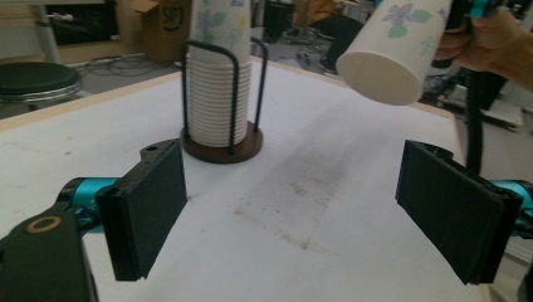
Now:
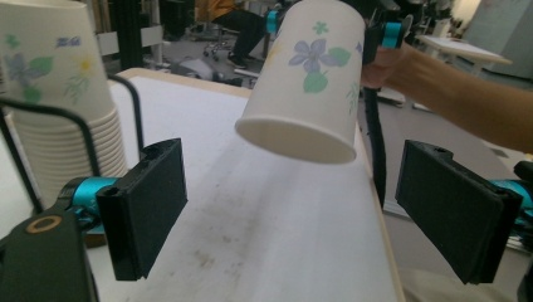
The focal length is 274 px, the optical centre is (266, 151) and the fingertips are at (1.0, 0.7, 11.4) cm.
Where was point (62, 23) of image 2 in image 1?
out of view
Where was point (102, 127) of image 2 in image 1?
[245, 70]
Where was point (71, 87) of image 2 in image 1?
[231, 36]
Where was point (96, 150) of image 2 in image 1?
[238, 87]
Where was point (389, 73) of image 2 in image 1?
[495, 56]
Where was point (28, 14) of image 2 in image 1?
out of view
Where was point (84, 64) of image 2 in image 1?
[242, 21]
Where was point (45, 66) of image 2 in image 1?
[221, 19]
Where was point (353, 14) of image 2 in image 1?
out of view
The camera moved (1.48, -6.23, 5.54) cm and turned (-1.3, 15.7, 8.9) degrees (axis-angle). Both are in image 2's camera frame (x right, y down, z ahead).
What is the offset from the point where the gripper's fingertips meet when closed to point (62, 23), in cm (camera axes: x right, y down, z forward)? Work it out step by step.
Same point in image 1: out of view, so can't triangulate
Depth by eye ≈ 17.6 cm
Right of the camera ≈ -13.3 cm
Down from the camera ≈ -8.3 cm
Offset = (right, down, depth) − fingertips = (-13.3, -8.3, 17.6) − (1.0, 0.7, 11.4) = (-14.3, -9.0, 6.2) cm
Would closing now pinch that exact spot? no
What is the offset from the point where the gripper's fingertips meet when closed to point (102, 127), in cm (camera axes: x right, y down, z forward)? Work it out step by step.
Same point in image 1: (245, 70)
Lens distortion: small
Without the rotation = (245, 70) rotated by (1.3, -15.7, -8.9) degrees = (151, 68)
Parallax in y = 68 − 127 = -59 px
Pixels from centre = 68 − 151 = -83 px
Depth = (focal length × move down − pixels from centre × move ahead) ÷ parallax = (274 × (-6.23) − (-83) × 5.54) ÷ (-59) = (-1707.02 − (-459.82)) ÷ (-59) = -1247.2 ÷ (-59) = 21.1 cm
Right of the camera = (x − centre x) × depth ÷ focal length = (102 − 266) × 21.1 ÷ 274 = -12.6 cm
Down from the camera = (y − centre y) × depth ÷ focal length = (127 − 151) × 21.1 ÷ 274 = -1.8 cm
Offset = (right, down, depth) − fingertips = (-12.6, -1.8, 21.1) − (1.0, 0.7, 11.4) = (-13.6, -2.5, 9.7) cm
Would closing now pinch that exact spot? no
